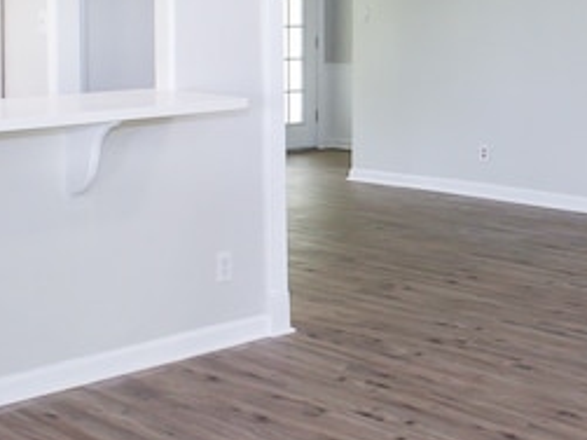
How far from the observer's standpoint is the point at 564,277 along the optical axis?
5.84 m

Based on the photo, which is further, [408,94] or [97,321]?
[408,94]

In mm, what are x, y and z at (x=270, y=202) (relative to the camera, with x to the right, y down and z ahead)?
(-88, -70, 4837)

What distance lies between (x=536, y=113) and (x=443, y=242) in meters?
1.50

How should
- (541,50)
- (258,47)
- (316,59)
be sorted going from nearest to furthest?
(258,47) → (541,50) → (316,59)

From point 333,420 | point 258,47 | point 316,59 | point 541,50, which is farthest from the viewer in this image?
point 316,59

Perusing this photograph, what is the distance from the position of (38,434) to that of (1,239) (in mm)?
651

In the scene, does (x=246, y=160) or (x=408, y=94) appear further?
(x=408, y=94)

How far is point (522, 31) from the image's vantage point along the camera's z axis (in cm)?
780

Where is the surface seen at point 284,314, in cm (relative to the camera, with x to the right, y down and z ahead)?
(-3, 38, 495)

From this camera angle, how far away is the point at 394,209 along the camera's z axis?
7.82m

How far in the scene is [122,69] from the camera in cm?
569

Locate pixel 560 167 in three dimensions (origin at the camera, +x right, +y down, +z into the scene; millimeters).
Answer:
(1700, -332, 7699)

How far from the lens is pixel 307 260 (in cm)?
632

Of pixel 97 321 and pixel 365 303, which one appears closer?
pixel 97 321

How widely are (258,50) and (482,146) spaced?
3.70 metres

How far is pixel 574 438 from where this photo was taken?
371 centimetres

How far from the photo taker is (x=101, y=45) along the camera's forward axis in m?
5.60

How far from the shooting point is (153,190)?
177 inches

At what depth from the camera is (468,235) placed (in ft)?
22.7

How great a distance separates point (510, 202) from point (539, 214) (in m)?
0.43

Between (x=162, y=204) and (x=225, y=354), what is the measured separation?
620mm

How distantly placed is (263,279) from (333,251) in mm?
1687
